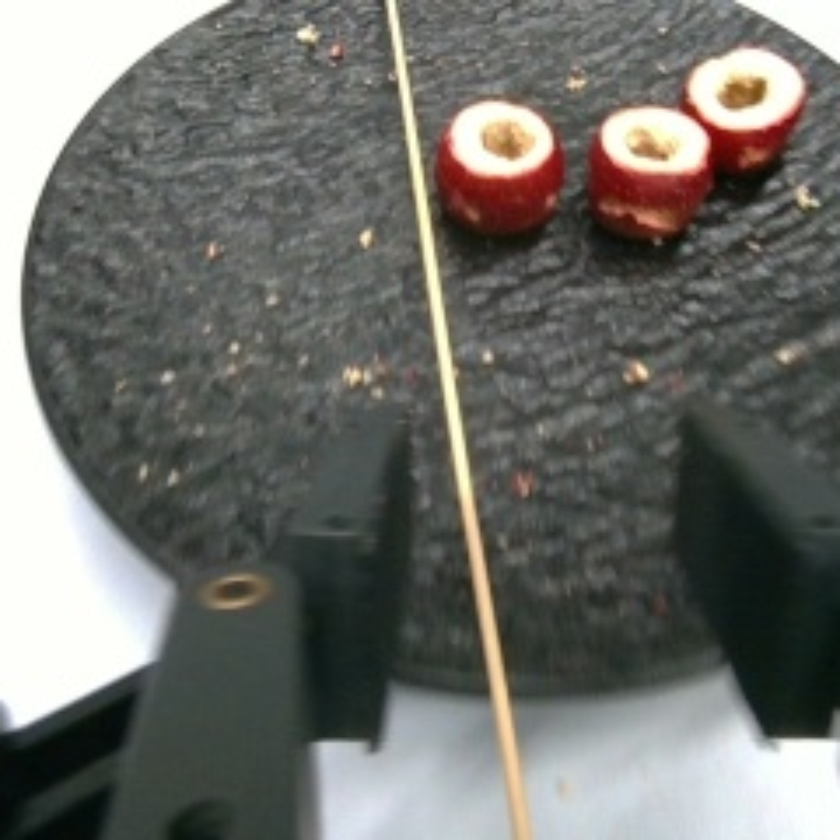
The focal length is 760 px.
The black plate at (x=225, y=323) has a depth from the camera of 0.163 metres.
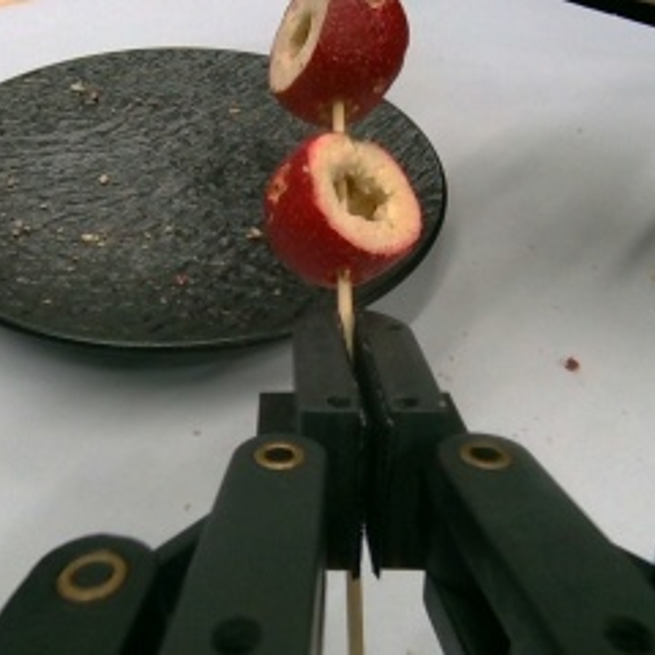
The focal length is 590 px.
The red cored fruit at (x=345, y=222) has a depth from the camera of 0.098 metres.
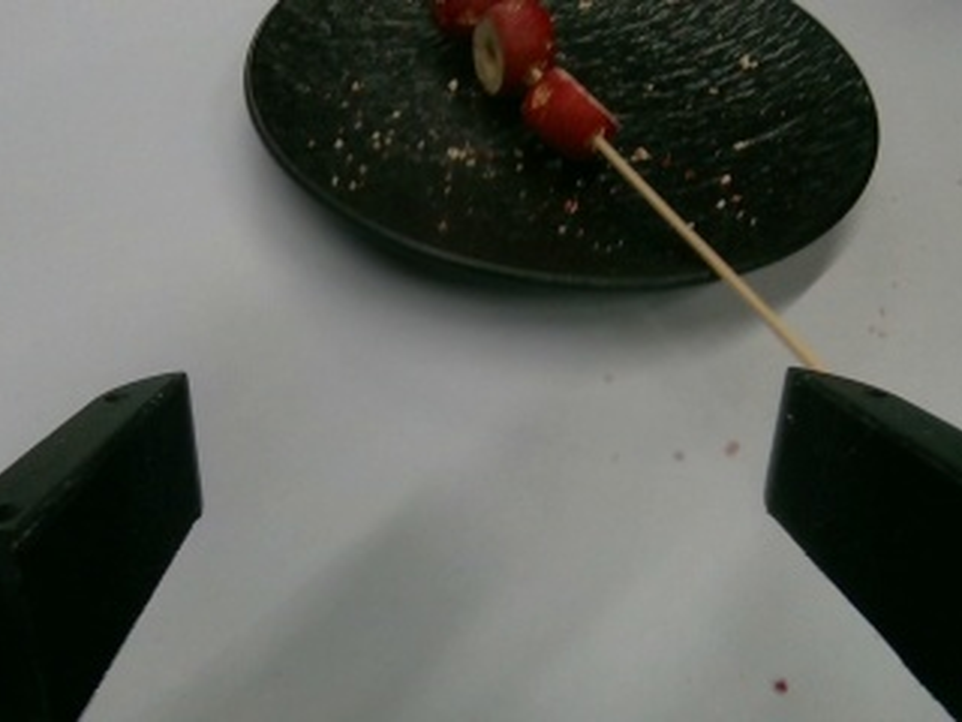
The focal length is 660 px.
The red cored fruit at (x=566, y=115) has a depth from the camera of 0.198 metres.
